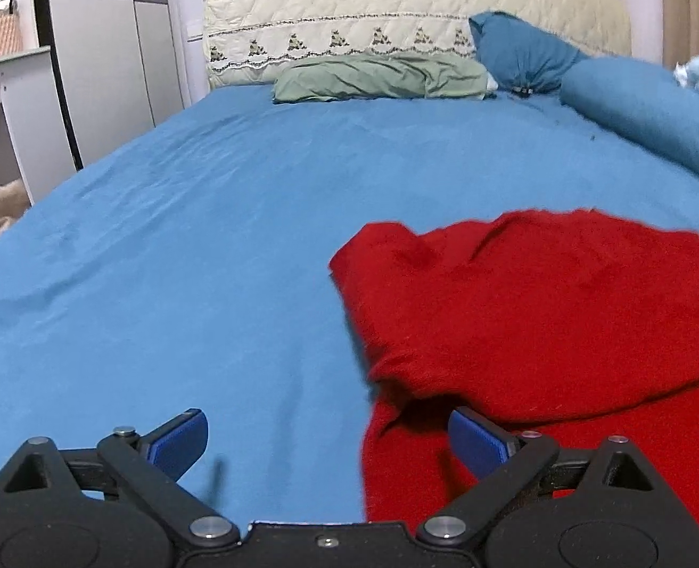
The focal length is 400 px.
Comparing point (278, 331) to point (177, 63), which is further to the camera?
point (177, 63)

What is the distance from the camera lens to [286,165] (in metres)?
0.485

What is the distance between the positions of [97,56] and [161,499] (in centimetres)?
118.1

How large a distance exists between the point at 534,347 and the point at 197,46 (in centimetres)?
162.4

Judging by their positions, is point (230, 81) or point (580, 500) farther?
point (230, 81)

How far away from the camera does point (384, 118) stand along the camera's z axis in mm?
720

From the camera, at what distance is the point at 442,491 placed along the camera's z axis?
14.1 cm

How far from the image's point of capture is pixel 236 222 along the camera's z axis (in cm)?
34.8

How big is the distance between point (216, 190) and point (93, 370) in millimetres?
271

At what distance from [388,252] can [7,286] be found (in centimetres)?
34.1

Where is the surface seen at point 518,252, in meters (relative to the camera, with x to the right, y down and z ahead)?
(0.130, -0.027, 0.285)

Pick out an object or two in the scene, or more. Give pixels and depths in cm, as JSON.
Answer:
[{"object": "green pillow", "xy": [381, 79], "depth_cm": 94.0}, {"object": "blue bed sheet", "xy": [173, 252], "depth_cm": 30.9}, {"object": "red garment", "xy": [546, 315], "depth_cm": 22.2}, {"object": "cream headboard", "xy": [386, 12], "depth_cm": 111.4}]

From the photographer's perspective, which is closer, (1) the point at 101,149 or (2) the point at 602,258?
(2) the point at 602,258

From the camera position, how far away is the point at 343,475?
5.92 inches

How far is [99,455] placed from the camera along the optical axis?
76 millimetres

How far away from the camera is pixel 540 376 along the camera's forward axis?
7.19 inches

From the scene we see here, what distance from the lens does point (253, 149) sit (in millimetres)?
564

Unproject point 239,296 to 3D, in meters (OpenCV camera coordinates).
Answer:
(-0.072, 0.008, 0.255)
